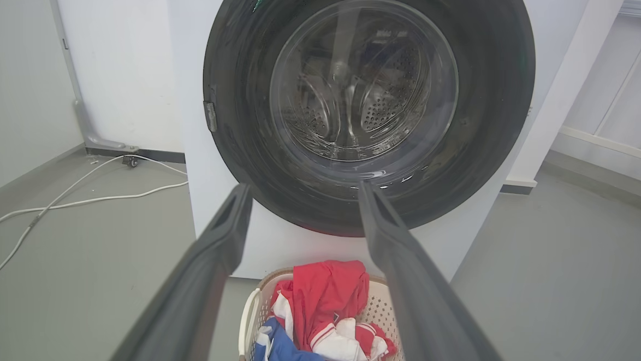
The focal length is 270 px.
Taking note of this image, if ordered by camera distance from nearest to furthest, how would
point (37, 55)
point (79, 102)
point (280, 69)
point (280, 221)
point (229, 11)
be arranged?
point (229, 11), point (280, 69), point (280, 221), point (37, 55), point (79, 102)

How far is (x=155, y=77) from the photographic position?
0.981 meters

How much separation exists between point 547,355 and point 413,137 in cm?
60.9

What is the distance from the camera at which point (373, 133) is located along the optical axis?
507 millimetres

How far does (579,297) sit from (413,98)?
2.686 feet

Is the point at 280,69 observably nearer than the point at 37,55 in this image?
Yes

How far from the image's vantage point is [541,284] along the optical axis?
0.790 m

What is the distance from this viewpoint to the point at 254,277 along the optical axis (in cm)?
66.1

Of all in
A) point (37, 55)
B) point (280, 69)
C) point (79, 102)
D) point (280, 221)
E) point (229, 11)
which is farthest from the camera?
point (79, 102)

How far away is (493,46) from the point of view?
36.1 centimetres

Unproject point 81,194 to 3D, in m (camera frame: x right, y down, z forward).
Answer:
(-0.856, 0.050, 0.920)

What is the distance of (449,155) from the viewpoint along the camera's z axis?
1.502 feet

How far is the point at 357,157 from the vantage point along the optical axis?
53.1 cm

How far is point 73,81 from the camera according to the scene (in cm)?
97.4

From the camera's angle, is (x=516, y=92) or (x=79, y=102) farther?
(x=79, y=102)

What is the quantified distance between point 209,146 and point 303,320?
37.0cm

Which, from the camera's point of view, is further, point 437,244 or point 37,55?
point 37,55

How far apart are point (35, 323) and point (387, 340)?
749 mm

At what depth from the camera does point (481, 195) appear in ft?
1.736

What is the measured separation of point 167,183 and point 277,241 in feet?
2.209

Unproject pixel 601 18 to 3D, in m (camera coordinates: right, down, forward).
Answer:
(0.993, -0.569, 0.867)

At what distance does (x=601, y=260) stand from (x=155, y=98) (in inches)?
68.63

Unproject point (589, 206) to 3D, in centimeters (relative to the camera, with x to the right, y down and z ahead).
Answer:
(125.6, 12.1, 121.5)
